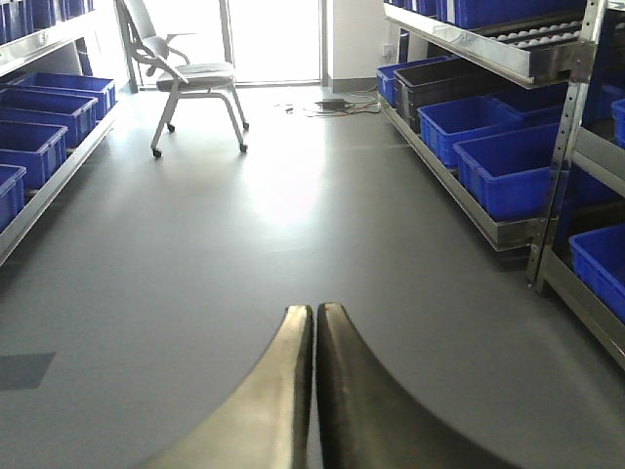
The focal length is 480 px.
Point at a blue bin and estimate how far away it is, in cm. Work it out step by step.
Location: (450, 122)
Edge pixels: (426, 144), (495, 101)
Apparent size = sqrt((495 - 426)^2 + (144 - 101)^2) = 81 px
Physical size ≈ 35.3 cm
Distance = focal length * physical size / apparent size = 480 * 35.3 / 81 = 209.2 cm
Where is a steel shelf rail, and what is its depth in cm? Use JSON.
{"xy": [504, 234], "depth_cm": 162.1}
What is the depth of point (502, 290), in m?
1.654
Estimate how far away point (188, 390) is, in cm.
132.1
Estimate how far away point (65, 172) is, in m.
2.233
